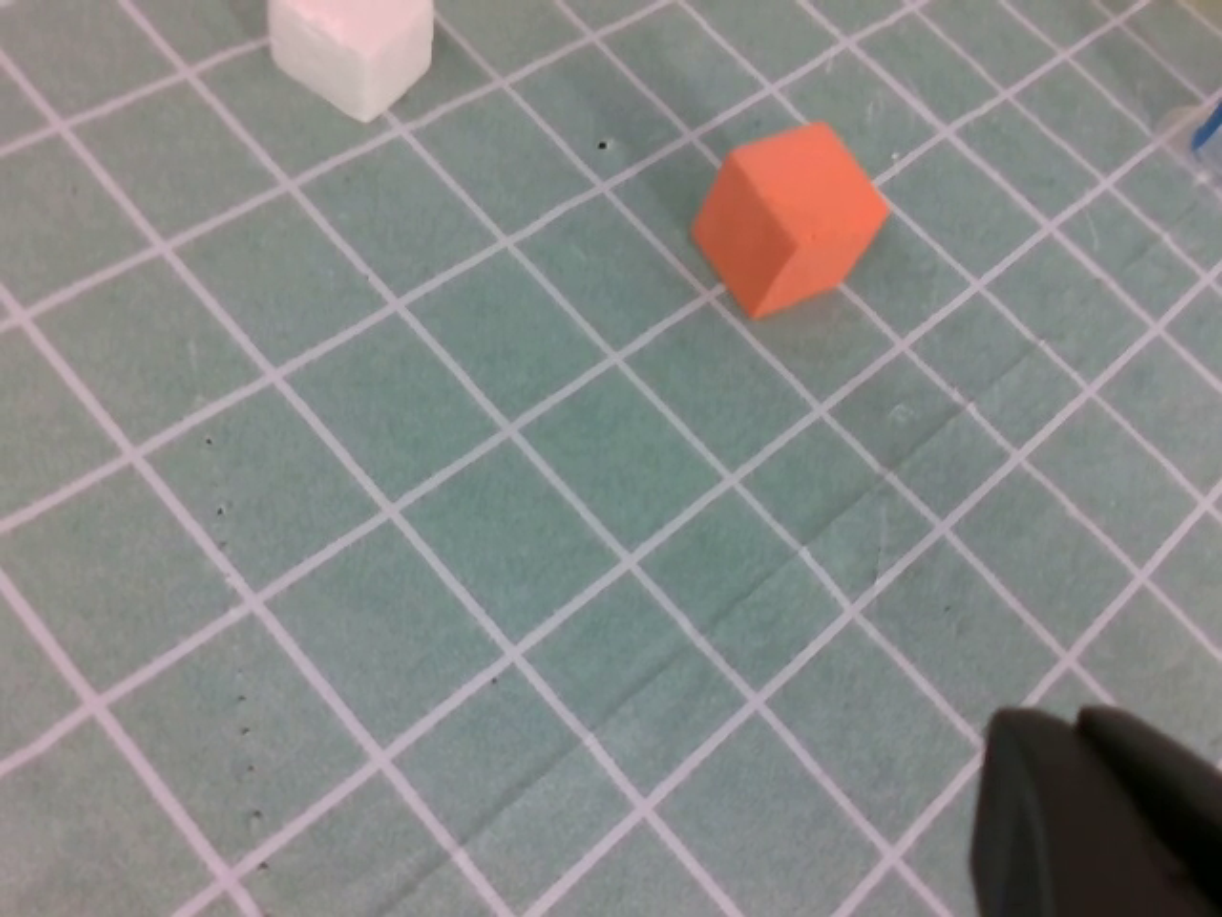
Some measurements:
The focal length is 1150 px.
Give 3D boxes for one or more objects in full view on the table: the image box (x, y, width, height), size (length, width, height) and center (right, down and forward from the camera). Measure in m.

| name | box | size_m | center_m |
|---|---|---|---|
| orange cube | [693, 124, 195, 195] | [0.039, 0.038, 0.038] | [0.051, -0.068, 0.345] |

